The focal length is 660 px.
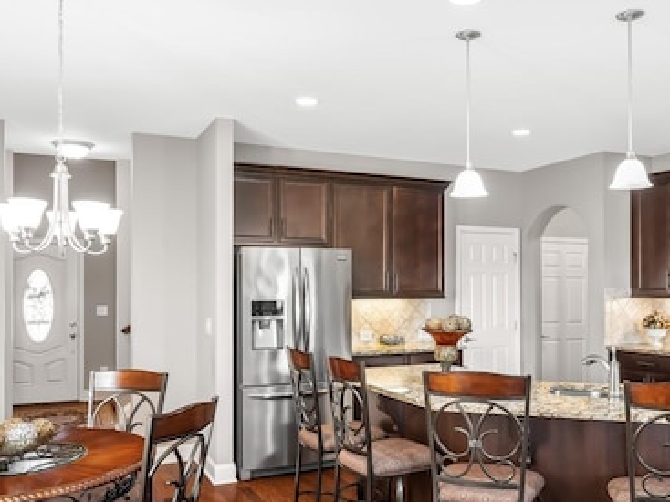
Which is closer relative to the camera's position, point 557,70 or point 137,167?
point 557,70

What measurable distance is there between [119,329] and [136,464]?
540 cm

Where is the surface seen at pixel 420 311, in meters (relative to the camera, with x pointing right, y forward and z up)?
(0.85, 6.47, -0.60)

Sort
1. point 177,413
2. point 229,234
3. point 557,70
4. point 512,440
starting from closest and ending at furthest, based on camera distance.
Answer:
point 177,413 → point 512,440 → point 557,70 → point 229,234

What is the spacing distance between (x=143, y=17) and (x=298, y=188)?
257cm

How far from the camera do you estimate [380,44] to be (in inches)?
139

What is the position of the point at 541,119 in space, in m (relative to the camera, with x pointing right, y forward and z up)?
(1.56, 4.97, 0.98)

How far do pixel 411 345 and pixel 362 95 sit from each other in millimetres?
2531

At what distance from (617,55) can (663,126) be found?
71.6 inches

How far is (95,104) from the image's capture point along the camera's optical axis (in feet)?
15.4

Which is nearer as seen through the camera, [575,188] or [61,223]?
[61,223]

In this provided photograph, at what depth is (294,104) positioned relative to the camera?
464 cm

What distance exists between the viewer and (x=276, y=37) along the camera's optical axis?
11.4 ft

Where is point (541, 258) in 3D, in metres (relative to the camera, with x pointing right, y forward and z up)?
(2.22, 6.99, -0.08)

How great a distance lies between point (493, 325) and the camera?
22.2 feet

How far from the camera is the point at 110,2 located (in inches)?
122

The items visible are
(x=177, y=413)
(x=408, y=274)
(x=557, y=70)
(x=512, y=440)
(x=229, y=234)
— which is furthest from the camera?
(x=408, y=274)

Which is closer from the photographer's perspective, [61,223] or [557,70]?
[61,223]

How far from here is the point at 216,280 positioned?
4980mm

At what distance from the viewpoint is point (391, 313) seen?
6.33 metres

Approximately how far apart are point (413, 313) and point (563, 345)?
192 cm

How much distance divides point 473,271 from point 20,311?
17.4 feet

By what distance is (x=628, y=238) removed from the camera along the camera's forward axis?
6050 mm
